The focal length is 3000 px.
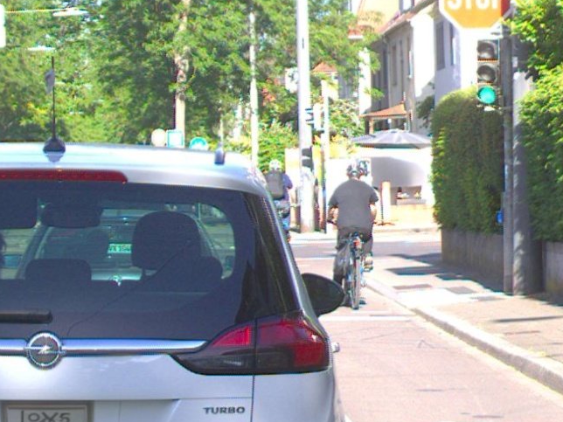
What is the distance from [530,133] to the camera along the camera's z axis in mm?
38601

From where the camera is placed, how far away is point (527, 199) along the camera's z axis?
40.0 meters

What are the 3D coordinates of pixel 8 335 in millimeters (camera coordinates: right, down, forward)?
(-764, 348, 8415)

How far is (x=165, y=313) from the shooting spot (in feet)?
27.9

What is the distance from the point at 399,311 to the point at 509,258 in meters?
8.56

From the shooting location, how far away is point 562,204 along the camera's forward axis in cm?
3427

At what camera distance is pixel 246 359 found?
27.9 ft

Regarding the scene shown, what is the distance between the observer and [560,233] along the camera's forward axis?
112 feet

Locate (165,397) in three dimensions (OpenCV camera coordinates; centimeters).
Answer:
(-32, 52, 845)

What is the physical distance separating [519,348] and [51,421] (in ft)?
60.2

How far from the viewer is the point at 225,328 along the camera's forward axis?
845 cm

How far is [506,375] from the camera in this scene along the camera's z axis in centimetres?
2339

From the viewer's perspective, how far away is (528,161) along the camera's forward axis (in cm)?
3841

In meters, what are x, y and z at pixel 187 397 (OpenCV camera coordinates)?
(-0.26, 0.52, 8.45)
